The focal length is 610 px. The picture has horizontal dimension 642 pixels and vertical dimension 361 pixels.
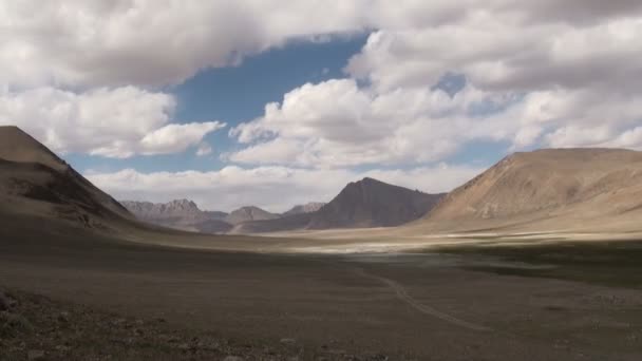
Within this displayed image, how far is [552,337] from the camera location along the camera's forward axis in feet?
70.3

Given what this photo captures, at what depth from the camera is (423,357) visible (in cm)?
1728

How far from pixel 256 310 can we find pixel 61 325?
33.8 feet

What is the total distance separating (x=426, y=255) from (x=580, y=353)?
52.8 m

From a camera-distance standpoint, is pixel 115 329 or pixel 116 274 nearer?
pixel 115 329

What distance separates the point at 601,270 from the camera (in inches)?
1745

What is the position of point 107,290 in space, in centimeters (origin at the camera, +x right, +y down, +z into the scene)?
(-1038, 536, 2942)

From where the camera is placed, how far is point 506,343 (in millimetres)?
19938

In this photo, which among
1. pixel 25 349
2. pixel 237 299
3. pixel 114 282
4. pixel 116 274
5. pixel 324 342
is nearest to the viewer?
pixel 25 349

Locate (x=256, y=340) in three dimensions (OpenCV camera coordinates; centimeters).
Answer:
(-195, 481, 1822)

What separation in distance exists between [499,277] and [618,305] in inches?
612

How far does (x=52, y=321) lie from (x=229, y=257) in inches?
2333

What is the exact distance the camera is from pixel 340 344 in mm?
18625

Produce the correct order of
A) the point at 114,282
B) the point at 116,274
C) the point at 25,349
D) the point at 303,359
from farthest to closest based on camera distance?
the point at 116,274 → the point at 114,282 → the point at 303,359 → the point at 25,349

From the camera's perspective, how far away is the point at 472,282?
132 ft

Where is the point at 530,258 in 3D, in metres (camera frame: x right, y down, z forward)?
(20.66, 7.65, 59.75)

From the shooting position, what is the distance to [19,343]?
13.4 metres

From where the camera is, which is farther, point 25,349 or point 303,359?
point 303,359

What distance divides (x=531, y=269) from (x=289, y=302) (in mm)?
26342

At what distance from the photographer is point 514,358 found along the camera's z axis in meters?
17.7

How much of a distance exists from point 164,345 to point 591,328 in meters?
16.1

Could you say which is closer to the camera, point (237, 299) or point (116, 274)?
point (237, 299)

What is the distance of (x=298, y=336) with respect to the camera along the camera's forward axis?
64.7 feet
